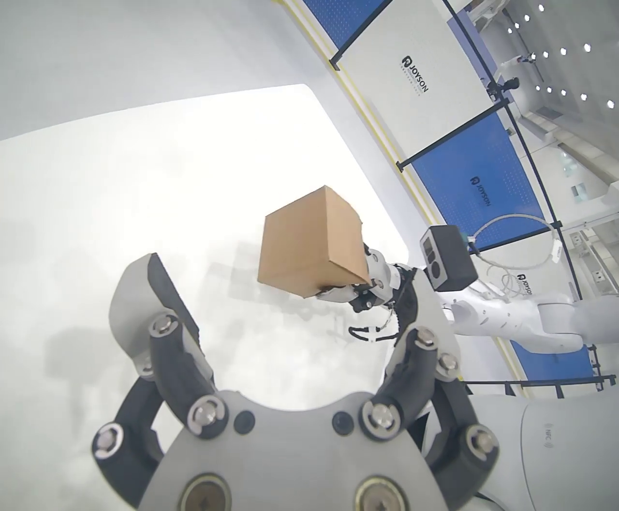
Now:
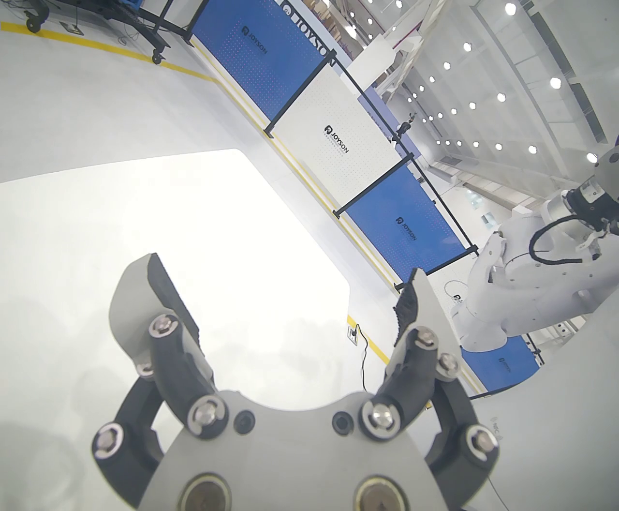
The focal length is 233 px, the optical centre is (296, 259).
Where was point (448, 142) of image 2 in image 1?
[549, 89]
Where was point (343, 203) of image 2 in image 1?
[410, 154]
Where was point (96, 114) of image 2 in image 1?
[157, 44]
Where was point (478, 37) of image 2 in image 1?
out of view
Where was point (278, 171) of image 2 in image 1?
[341, 111]
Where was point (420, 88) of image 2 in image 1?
[525, 17]
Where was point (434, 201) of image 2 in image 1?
[522, 159]
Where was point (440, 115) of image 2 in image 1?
[545, 54]
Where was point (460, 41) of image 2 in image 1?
out of view
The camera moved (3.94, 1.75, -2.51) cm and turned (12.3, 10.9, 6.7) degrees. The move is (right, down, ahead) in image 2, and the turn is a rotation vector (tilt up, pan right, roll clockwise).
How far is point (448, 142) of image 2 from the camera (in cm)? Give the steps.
Same point in image 1: (549, 89)
Lens distortion: too large to triangulate
Estimated depth: about 615.7 cm
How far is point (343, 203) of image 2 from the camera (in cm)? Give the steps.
Same point in image 1: (410, 154)
Lens distortion: small
Corrected for the turn = (410, 154) rotated by (-12.3, -10.9, -6.7) degrees = (345, 206)
Disparity in y = 206 - 203 = 3 px, too small to triangulate
Estimated depth: about 323.0 cm
